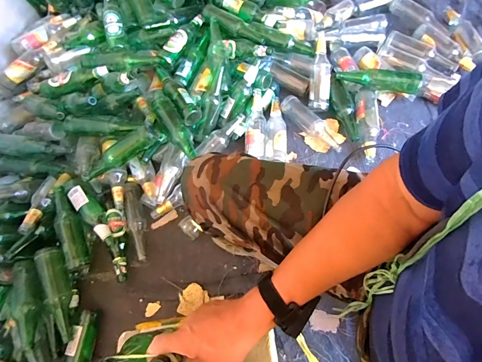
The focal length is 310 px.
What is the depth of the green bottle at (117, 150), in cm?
98.3
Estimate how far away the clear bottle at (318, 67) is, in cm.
109.6
